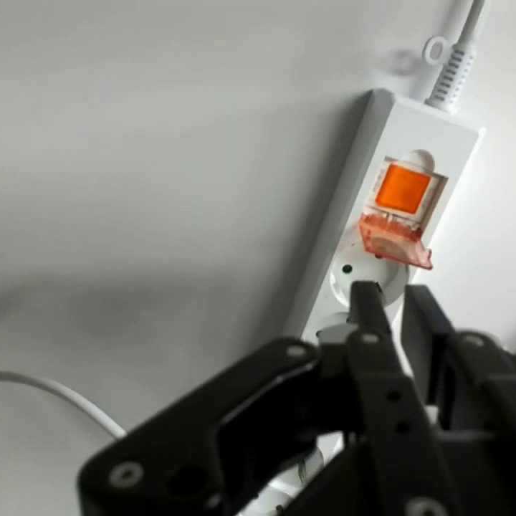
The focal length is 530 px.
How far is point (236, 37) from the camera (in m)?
0.25
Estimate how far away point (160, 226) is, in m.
0.29
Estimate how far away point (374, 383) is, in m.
0.10
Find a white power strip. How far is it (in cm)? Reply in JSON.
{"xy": [413, 145], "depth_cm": 24.5}
